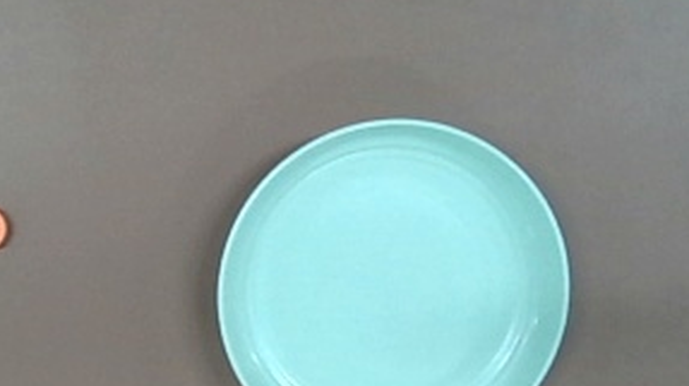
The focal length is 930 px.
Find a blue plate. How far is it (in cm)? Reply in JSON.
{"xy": [394, 264], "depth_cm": 53.8}
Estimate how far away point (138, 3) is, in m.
0.52
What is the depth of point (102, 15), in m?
0.52
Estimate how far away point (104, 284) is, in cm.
54.6
